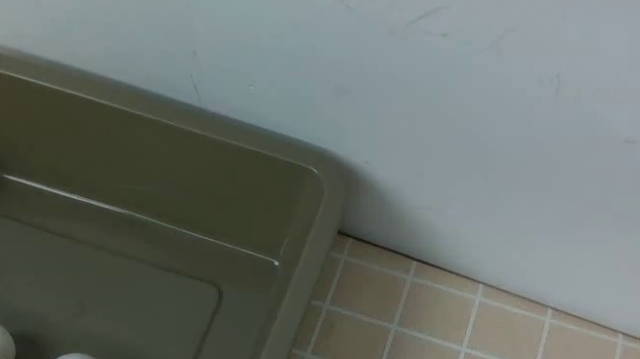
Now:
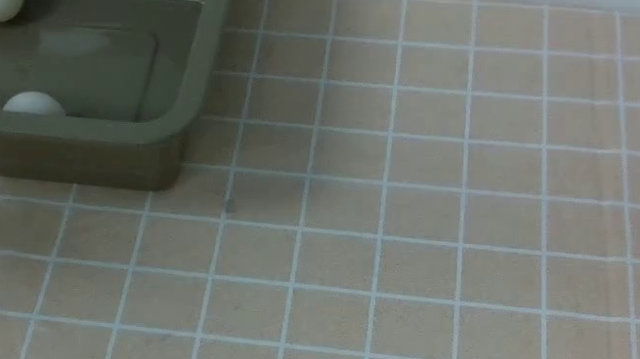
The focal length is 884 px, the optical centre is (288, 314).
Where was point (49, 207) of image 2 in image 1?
out of view
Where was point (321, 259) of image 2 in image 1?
out of view
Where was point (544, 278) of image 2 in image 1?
out of view
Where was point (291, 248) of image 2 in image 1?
out of view
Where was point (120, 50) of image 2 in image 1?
[180, 299]
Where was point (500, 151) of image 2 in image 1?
out of view
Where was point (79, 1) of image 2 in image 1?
[150, 233]
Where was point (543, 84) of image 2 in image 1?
out of view
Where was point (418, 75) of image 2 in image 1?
out of view
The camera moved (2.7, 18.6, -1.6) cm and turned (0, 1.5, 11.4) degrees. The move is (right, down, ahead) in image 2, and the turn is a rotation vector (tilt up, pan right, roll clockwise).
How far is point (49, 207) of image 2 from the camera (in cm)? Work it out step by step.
Same point in image 1: out of view, so can't triangulate
Depth by eye ≈ 54.6 cm
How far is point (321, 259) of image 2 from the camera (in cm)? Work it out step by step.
Same point in image 1: out of view, so can't triangulate
Depth by eye ≈ 52.2 cm
